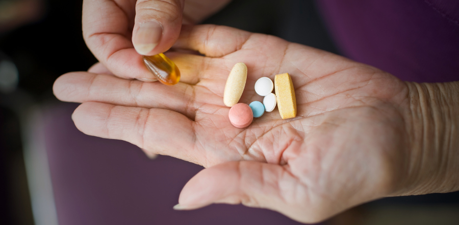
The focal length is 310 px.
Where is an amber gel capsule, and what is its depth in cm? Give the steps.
Location: (162, 68)
Edges: (144, 55), (178, 81)
Apparent span = sqrt((178 - 144)^2 + (81 - 55)^2) = 43 px
Real span: about 1.9 cm
Distance from the camera = focal length * real span / apparent span = 310 * 1.9 / 43 = 13.7 cm
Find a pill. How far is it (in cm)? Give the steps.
Location: (285, 96)
Edges: (282, 73), (289, 118)
Apparent span = sqrt((289 - 282)^2 + (118 - 73)^2) = 46 px
Real span: about 2.0 cm
Distance from the camera = focal length * real span / apparent span = 310 * 2.0 / 46 = 13.5 cm
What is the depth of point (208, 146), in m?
0.128
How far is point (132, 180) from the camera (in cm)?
17.6
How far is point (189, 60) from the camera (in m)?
0.158
